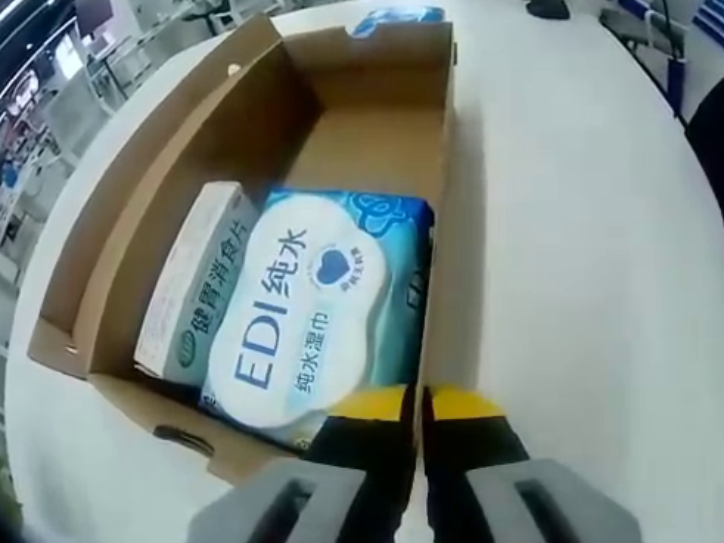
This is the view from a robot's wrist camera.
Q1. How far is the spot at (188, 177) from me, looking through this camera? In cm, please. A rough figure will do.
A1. Approximately 17 centimeters

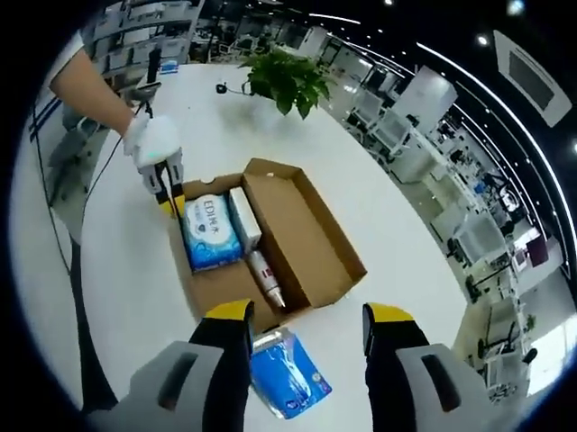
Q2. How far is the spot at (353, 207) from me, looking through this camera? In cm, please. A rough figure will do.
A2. Approximately 61 centimeters

